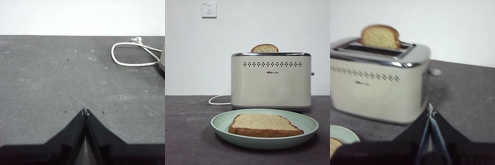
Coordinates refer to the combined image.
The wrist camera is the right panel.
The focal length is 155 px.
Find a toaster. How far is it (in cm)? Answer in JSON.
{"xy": [374, 84], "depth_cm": 33.7}
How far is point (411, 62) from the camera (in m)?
0.317
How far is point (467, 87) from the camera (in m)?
0.593
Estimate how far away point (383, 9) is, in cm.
73.2
